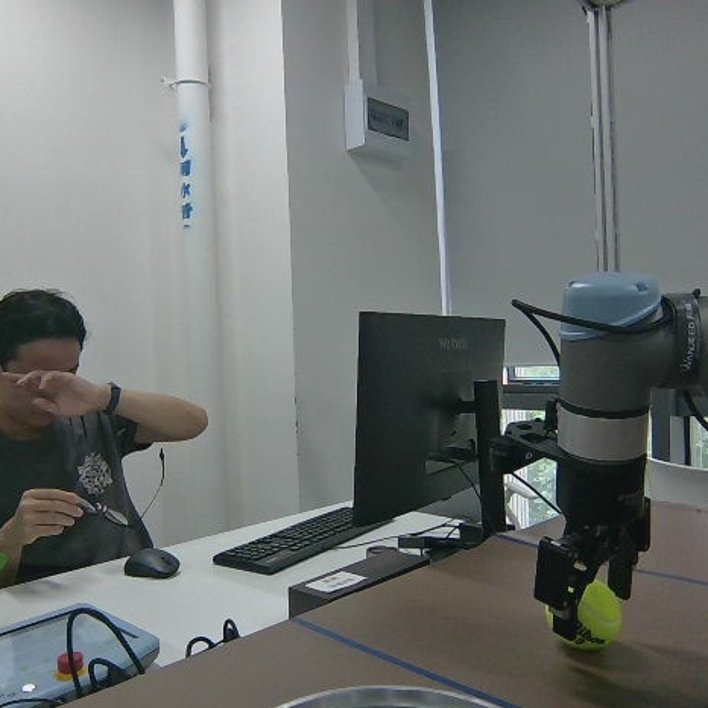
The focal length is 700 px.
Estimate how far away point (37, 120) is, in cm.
252.7
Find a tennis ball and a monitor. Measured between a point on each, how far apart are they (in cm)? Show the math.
Tennis ball: pixel (597, 616), depth ≈ 64.7 cm
Monitor: pixel (426, 429), depth ≈ 116.2 cm
Gap across the image ≈ 15.4 cm
Depth gap = 116.2 - 64.7 = 51.5 cm
Total distance = √(gap across the image² + depth gap²) = √(15.4² + 51.5²) = 53.8 cm
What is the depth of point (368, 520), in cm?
104.6
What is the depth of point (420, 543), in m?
1.25
